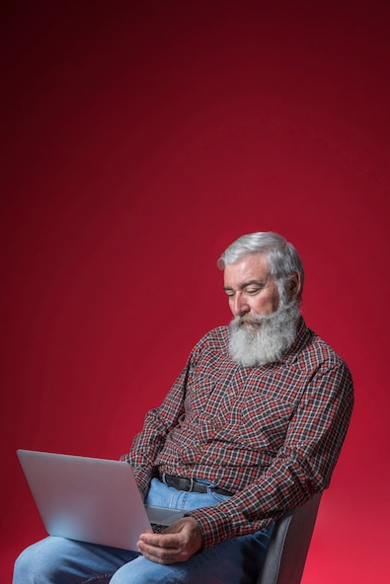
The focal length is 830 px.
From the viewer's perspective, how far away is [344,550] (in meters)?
3.62

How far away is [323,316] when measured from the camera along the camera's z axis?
13.1 feet

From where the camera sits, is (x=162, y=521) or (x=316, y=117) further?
(x=316, y=117)

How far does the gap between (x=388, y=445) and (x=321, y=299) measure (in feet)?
2.49

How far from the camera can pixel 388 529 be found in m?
3.72

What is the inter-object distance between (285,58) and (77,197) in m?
1.25

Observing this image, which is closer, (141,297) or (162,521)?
(162,521)

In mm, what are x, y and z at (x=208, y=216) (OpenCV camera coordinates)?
(68, -372, 4083)

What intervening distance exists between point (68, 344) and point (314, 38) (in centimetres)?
194

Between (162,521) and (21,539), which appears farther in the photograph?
(21,539)

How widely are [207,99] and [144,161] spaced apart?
44 cm

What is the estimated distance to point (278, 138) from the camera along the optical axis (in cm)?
410

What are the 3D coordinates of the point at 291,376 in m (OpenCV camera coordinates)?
(0.28, 0.24, 2.40)

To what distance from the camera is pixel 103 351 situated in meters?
4.05

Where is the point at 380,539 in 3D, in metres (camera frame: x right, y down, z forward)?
(0.82, 1.09, 3.67)

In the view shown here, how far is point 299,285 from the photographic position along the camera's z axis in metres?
2.56

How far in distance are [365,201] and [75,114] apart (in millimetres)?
1499

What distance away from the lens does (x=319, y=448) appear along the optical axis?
7.31ft

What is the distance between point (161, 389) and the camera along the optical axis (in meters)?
4.02

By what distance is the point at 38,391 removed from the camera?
158 inches

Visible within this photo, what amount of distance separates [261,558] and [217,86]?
2.58 metres
